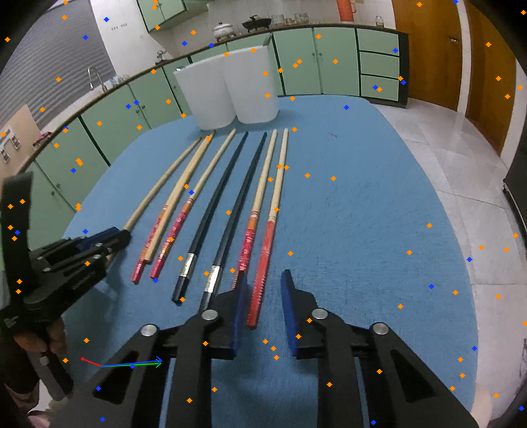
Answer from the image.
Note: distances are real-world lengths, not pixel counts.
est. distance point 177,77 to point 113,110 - 140 centimeters.
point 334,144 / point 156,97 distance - 185 centimeters.
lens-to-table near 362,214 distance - 15 centimeters.
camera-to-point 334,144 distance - 21 centimeters.
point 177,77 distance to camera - 23 centimeters.
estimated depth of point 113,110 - 101 centimeters.
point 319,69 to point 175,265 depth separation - 121 centimeters.
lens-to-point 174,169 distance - 25 centimeters.
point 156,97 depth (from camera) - 135 centimeters.
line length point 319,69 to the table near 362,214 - 189 centimeters.
